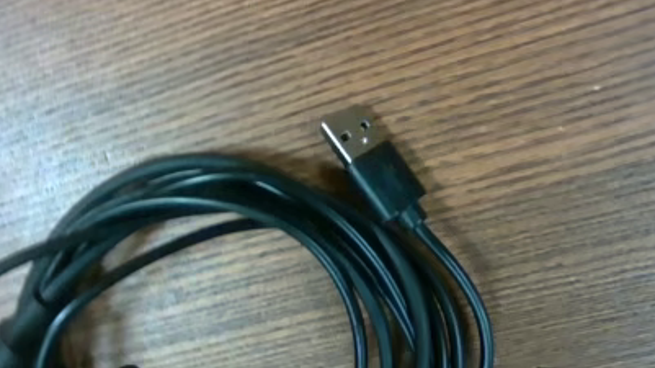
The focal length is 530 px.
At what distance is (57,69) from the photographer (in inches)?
6.06

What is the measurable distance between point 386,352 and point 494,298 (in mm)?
32

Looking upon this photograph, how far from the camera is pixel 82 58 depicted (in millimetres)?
153

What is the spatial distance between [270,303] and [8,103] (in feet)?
0.313

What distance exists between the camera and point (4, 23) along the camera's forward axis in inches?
6.13

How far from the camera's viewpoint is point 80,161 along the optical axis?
154 mm

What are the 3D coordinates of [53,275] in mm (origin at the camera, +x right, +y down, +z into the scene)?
(-75, 25, 147)

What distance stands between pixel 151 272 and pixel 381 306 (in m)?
0.066

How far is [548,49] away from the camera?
134 mm

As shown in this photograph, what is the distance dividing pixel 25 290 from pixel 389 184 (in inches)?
4.13

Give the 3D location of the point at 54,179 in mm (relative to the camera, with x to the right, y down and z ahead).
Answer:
(-79, -1, 156)

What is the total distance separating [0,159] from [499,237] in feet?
0.472

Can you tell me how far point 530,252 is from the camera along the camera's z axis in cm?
13.7

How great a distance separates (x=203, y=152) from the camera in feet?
0.487

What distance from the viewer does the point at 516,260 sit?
5.40 inches

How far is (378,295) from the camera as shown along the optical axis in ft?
0.456

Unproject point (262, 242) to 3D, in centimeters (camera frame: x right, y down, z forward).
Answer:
(-1.8, 1.6, 14.7)

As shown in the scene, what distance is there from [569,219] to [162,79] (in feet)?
0.380
